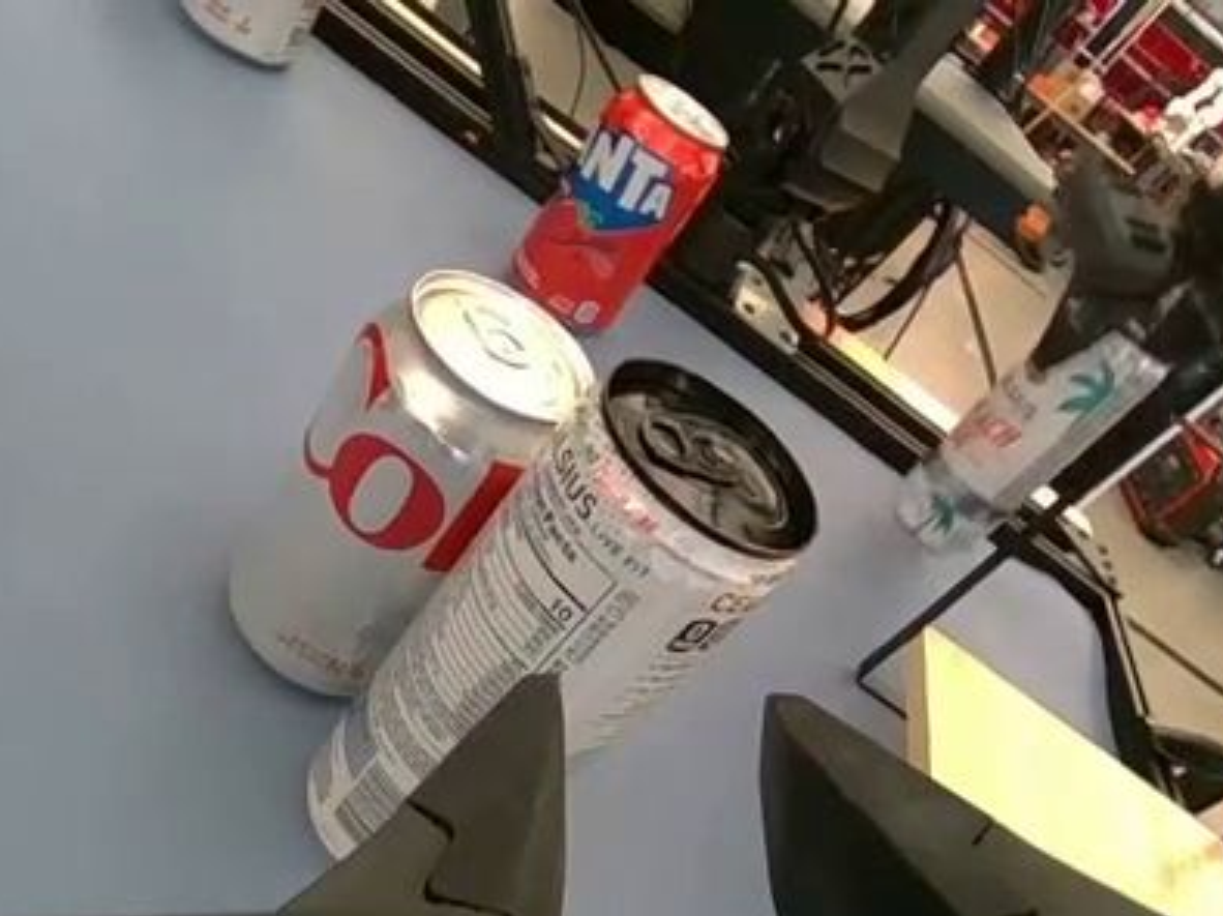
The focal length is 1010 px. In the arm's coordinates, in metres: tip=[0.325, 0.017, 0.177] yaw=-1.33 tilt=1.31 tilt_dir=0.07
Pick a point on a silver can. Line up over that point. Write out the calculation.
Silver can: at (395, 467)
Where the gripper would land: below the picture
Gap right in the picture ≈ -0.019 m
Gap up in the picture ≈ 0.137 m
Picture right, in the arm's axes = (cos(yaw), sin(yaw)) = (cos(-1.33), sin(-1.33)) = (0.238, -0.971)
Picture up, in the arm's axes = (-sin(yaw), cos(yaw)) = (0.971, 0.238)
Move = gap right × picture right + gap up × picture up = -0.019 × (0.238, -0.971) + 0.137 × (0.971, 0.238) = (0.129, 0.051) m
Goal = tip + move = (0.325, 0.017) + (0.129, 0.051) = (0.454, 0.068) m
Length of the move = √(0.129² + 0.051²) = 0.139 m
Already lined up (within 0.02 m)? 0.139 ≥ 0.02, so no
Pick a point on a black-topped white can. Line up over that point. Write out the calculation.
Black-topped white can: at (575, 591)
Where the gripper would land: below the picture
Gap right in the picture ≈ 0.016 m
Gap up in the picture ≈ 0.081 m
Picture right, in the arm's axes = (cos(yaw), sin(yaw)) = (cos(-1.33), sin(-1.33)) = (0.238, -0.971)
Picture up, in the arm's axes = (-sin(yaw), cos(yaw)) = (0.971, 0.238)
Move = gap right × picture right + gap up × picture up = 0.016 × (0.238, -0.971) + 0.081 × (0.971, 0.238) = (0.082, 0.004) m
Goal = tip + move = (0.325, 0.017) + (0.082, 0.004) = (0.407, 0.021) m
Length of the move = √(0.082² + 0.004²) = 0.082 m
Already lined up (within 0.02 m)? 0.082 ≥ 0.02, so no
